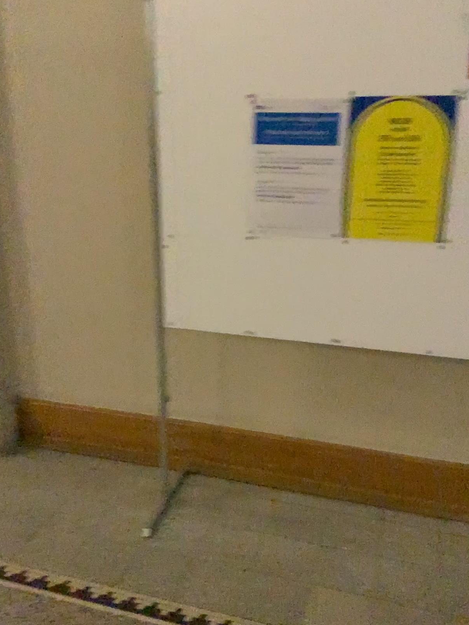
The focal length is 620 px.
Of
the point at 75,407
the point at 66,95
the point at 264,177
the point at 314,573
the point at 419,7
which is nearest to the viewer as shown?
the point at 419,7

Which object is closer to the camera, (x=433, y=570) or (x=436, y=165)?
(x=436, y=165)

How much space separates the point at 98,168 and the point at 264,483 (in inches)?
56.3

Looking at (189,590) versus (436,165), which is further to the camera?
(189,590)

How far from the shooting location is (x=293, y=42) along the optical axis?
5.90 ft

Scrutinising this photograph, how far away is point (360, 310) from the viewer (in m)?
2.00

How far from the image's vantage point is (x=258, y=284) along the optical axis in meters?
2.07

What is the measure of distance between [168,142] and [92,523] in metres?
1.42

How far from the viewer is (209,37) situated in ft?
6.10

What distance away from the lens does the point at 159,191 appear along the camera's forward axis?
2.06 metres

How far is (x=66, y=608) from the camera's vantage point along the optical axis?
1.92 metres

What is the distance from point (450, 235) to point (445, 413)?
77 centimetres

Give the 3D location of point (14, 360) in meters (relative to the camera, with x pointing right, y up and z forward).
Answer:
(-1.01, -0.22, 2.80)

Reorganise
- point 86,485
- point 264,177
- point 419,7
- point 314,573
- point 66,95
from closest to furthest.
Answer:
point 419,7
point 264,177
point 314,573
point 66,95
point 86,485

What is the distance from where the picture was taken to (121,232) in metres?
2.45

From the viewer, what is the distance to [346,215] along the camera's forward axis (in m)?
1.91

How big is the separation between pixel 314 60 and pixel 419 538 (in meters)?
1.68

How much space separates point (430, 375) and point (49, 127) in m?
1.74

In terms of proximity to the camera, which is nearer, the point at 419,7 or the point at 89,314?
the point at 419,7

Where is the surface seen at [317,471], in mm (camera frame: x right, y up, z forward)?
(329, -634, 2488)

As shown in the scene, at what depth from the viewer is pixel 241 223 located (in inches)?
79.3

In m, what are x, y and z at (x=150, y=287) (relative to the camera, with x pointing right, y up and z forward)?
(-0.34, 0.10, 2.50)

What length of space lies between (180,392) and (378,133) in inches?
52.8
